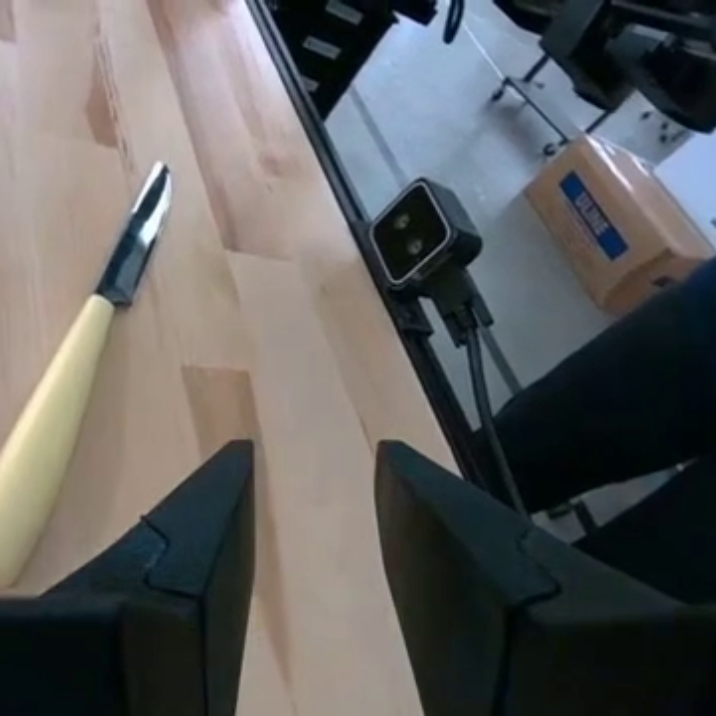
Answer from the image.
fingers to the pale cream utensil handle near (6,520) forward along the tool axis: 5.1 cm
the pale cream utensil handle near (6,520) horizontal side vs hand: Left
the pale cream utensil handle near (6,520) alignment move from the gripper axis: 8.0 cm to the left, 4.3 cm down
